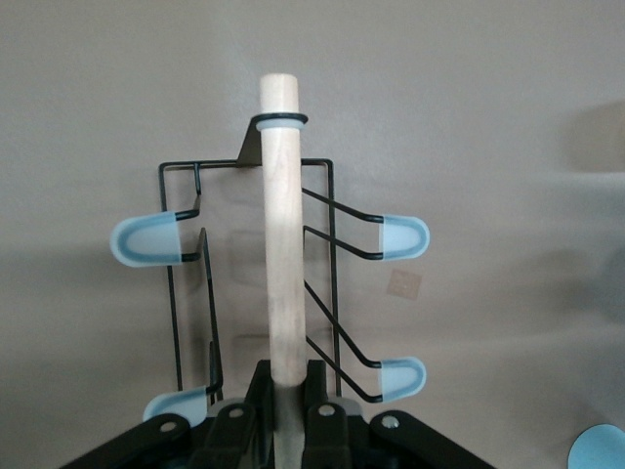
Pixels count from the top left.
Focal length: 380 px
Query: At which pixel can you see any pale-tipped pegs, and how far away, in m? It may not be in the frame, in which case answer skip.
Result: 402,237, 0.159 m
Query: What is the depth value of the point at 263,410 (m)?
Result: 0.128 m.
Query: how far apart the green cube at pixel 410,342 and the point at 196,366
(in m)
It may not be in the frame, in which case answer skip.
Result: skip
